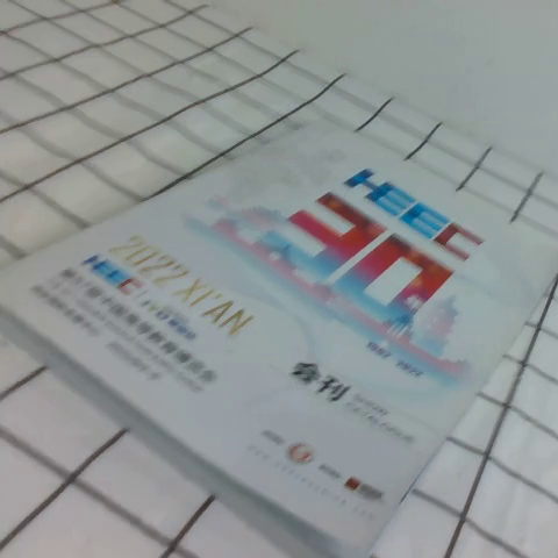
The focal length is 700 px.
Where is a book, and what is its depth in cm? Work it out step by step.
Pixel: (291, 320)
Opposite edges: (140, 205), (456, 422)
Size in the image = √((456 − 140)² + (422 − 205)²) = 383 px
Actual size ≈ 21.2 cm
Depth = focal length × actual size ÷ size in the image = 700 × 21.2 ÷ 383 = 38.7 cm
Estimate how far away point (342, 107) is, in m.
0.591
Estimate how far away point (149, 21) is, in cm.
59.9
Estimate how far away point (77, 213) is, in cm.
39.4
